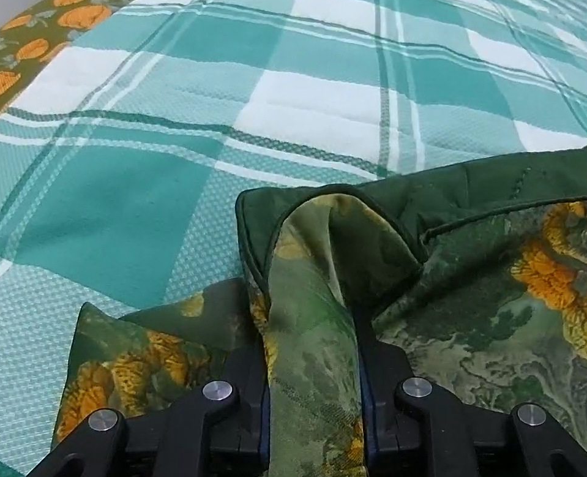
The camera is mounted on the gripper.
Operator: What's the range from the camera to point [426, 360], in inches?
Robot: 4.1 inches.
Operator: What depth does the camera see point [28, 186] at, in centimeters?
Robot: 14.5 centimeters.
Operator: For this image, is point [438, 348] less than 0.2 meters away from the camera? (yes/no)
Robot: Yes.
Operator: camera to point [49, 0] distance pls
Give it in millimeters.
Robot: 272 millimeters.
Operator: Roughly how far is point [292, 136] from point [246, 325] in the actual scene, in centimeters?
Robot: 10.4 centimeters.
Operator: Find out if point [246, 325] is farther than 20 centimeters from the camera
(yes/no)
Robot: No.
